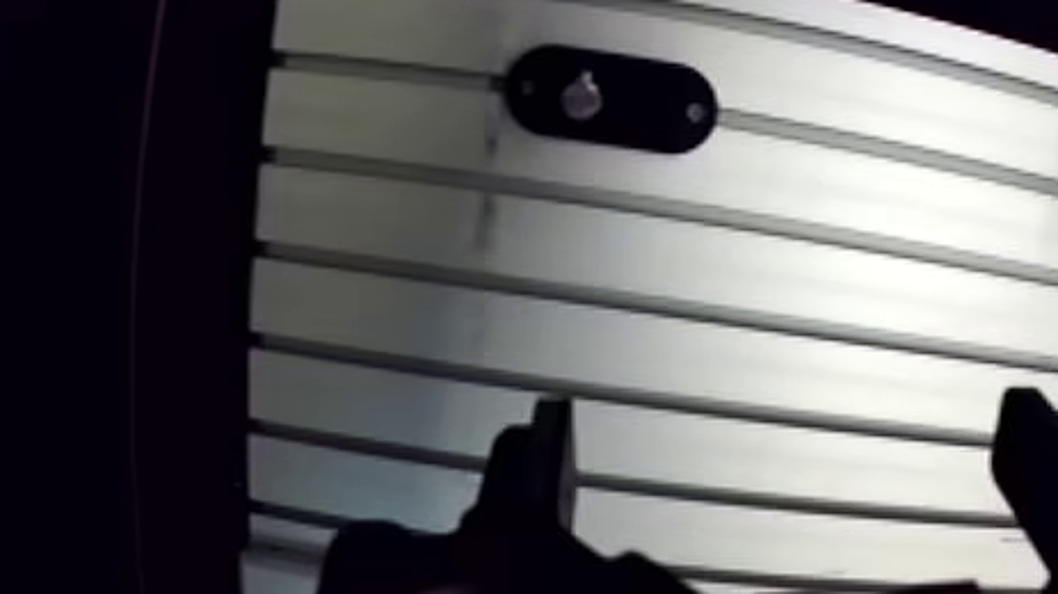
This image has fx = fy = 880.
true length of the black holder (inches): 4.2
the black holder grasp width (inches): 1.8
